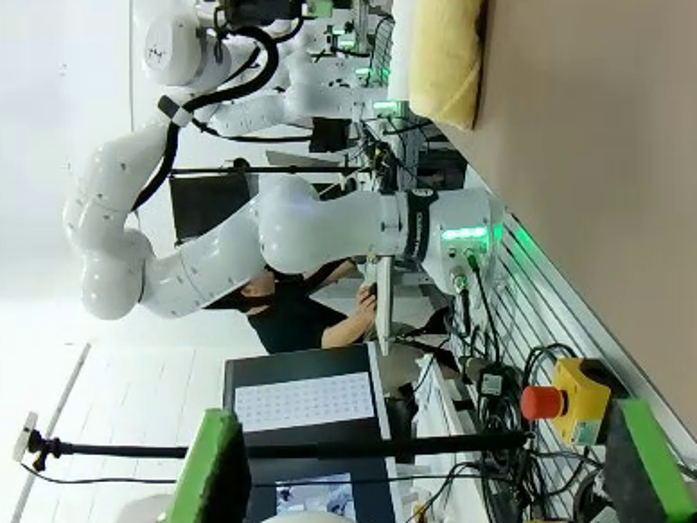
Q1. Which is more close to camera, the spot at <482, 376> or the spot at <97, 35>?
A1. the spot at <482, 376>

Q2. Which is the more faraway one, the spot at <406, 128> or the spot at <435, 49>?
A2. the spot at <406, 128>

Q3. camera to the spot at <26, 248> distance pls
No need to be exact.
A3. approx. 5.7 metres

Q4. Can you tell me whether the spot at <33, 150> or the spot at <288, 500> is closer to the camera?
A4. the spot at <288, 500>

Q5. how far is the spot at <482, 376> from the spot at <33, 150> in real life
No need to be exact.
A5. approx. 5.5 metres

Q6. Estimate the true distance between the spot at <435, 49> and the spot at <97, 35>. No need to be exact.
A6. approx. 5.3 metres

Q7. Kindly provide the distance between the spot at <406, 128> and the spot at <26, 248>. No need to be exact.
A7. approx. 4.8 metres

